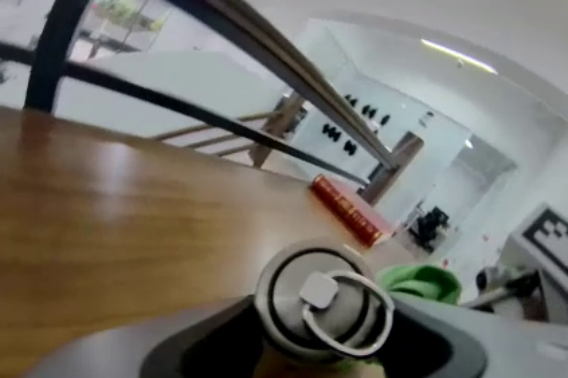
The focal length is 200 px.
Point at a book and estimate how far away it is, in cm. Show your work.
Pixel: (359, 216)
Opposite edges: (317, 175), (382, 240)
Size in pixels = √((382 - 317)² + (240 - 175)²) = 92 px
True size ≈ 26.6 cm
Depth = focal length · true size / size in pixels = 200 · 26.6 / 92 = 57.8 cm
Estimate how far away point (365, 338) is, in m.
0.083
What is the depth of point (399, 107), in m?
3.197
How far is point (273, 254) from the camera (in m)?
0.261
